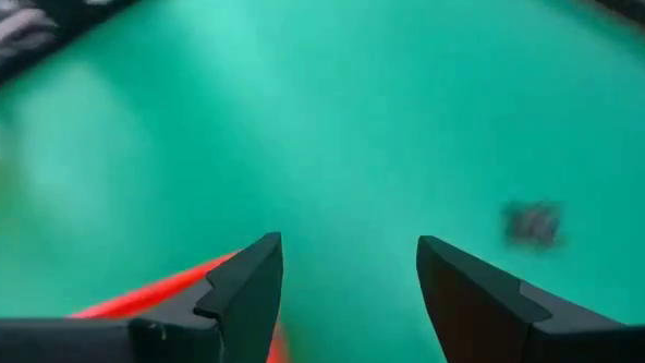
Which is closest to the camera between pixel (493, 318) and pixel (343, 13)?
A: pixel (343, 13)
B: pixel (493, 318)
Answer: B
i need the depth for pixel (233, 236)
A: 25.2 cm
B: 35.9 cm
Answer: A
Check if pixel (511, 222) is closer to camera than pixel (63, 52).
A: No
B: Yes
Answer: B
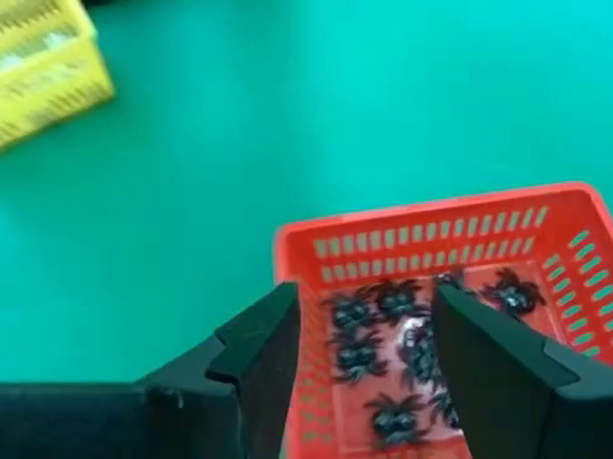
Which is closest to the camera between pixel (78, 408) and pixel (298, 189)?
A: pixel (78, 408)
B: pixel (298, 189)
Answer: A
i need the depth for pixel (591, 29)
A: 32.4 cm
B: 18.9 cm
Answer: A
Check if pixel (295, 403) is closer to camera than pixel (299, 231).
A: Yes
B: No
Answer: A
